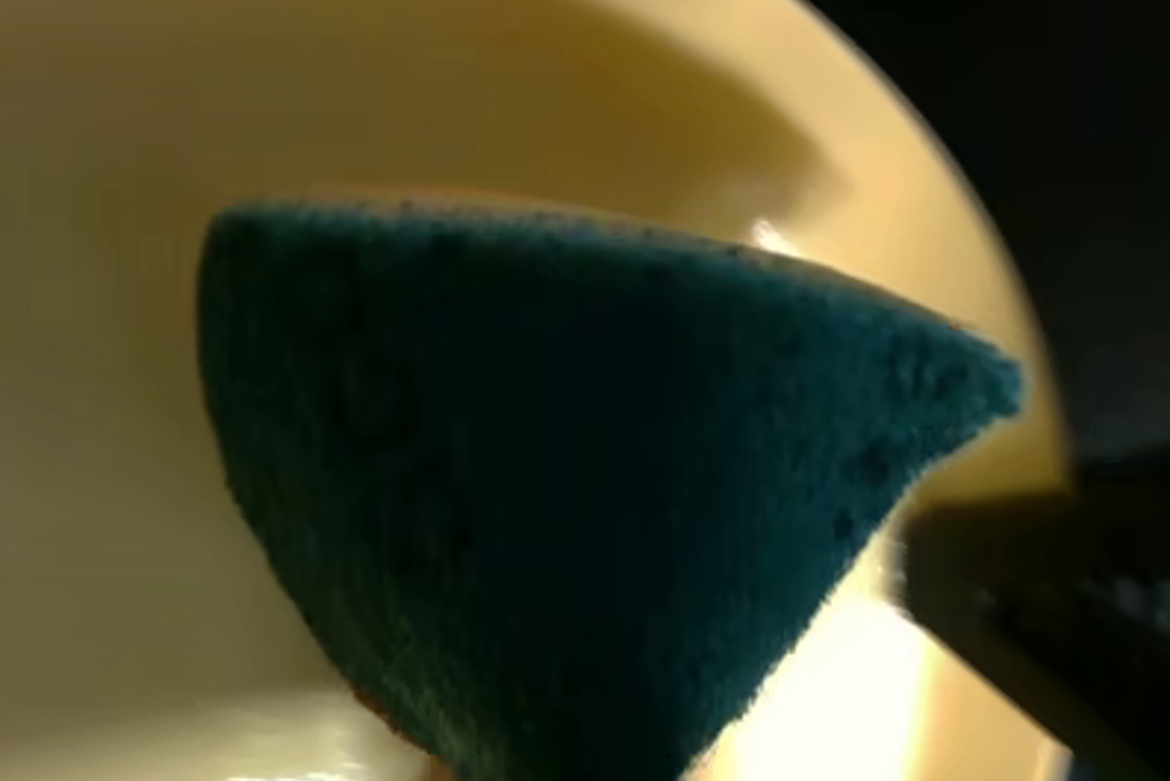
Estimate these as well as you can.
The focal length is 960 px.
Q: Give your best guess for how wide the teal sponge is. (Unit: metres)
A: 0.054 m
Q: Tell me how far into the scene the teal sponge sits, measured from the camera. (Unit: metres)
A: 0.073 m
